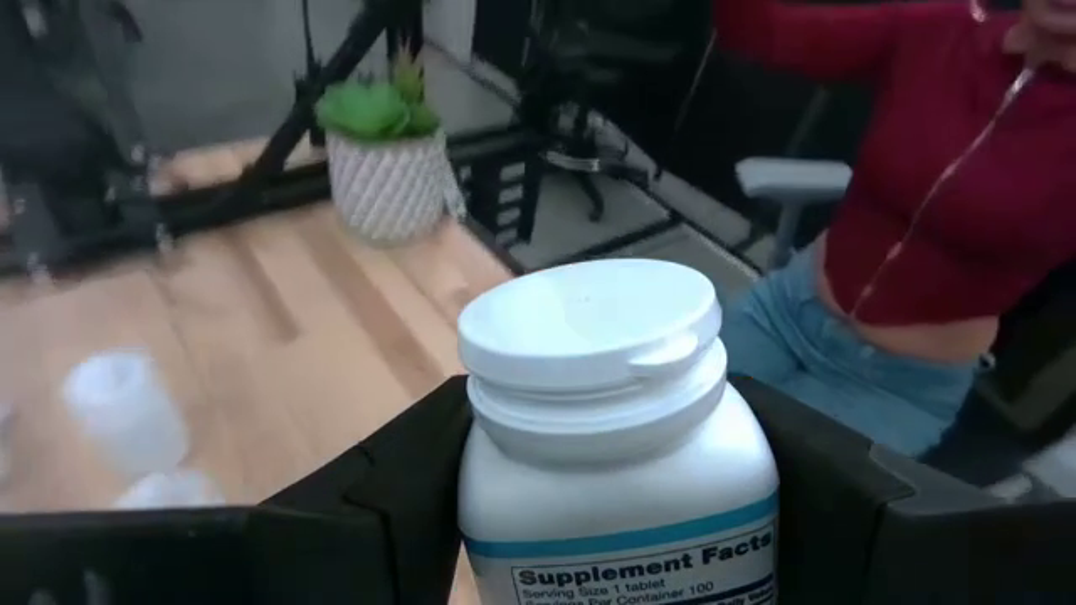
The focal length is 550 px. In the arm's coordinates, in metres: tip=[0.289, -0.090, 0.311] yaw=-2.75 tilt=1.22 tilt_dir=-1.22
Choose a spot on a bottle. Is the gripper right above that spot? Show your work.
Bottle: pixel (617, 471)
Going straight down, the gripper lands at: (593, 403)
Error right in the picture ≈ -0.002 m
Error up in the picture ≈ -0.029 m
Picture right, in the arm's axes = (cos(yaw), sin(yaw)) = (cos(-2.75), sin(-2.75)) = (-0.924, -0.382)
Picture up, in the arm's axes = (-sin(yaw), cos(yaw)) = (0.382, -0.924)
Move = error right × picture right + error up × picture up = -0.002 × (-0.924, -0.382) + (-0.029) × (0.382, -0.924) = (-0.009, 0.028) m
New position = tip + move = (0.289, -0.090) + (-0.009, 0.028) = (0.280, -0.062) m
Length of the move = √((-0.009)² + 0.028²) = 0.029 m
Lined up (within 0.02 m)? 0.029 ≥ 0.02, so no
